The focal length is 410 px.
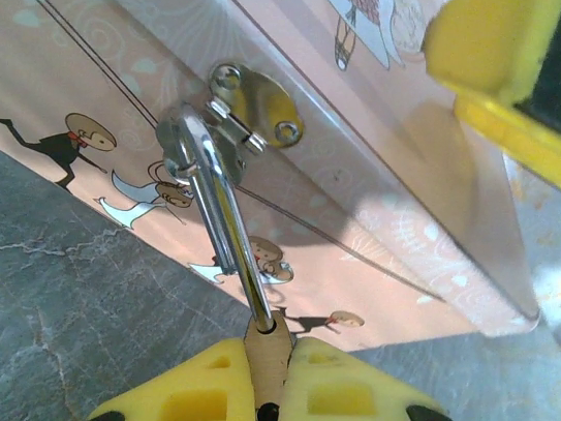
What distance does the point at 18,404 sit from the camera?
0.318ft

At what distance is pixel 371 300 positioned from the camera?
0.133 metres

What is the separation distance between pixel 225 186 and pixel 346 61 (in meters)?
0.045

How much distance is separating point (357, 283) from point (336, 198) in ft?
0.138

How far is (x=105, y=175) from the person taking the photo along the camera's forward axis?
0.359 ft

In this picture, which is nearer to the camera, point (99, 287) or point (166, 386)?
point (166, 386)

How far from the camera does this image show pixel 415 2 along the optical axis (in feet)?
0.564

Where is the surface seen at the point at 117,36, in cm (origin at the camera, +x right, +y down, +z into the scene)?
(-3.0, -3.2, 7.4)

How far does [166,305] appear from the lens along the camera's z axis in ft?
0.444

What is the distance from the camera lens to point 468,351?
0.959ft

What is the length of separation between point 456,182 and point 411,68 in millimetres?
40

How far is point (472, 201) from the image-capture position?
0.128m

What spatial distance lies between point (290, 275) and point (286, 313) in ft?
0.097

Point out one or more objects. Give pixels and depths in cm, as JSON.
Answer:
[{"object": "hasp", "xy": [257, 107], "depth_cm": 7.9}, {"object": "brass padlock", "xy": [269, 374], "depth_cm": 7.7}]

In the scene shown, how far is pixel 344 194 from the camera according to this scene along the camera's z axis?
94 mm

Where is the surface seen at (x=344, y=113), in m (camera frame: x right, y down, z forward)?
(0.013, -0.020, 0.086)

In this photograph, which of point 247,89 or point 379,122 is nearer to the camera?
point 247,89

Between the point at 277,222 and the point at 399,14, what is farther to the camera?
the point at 399,14
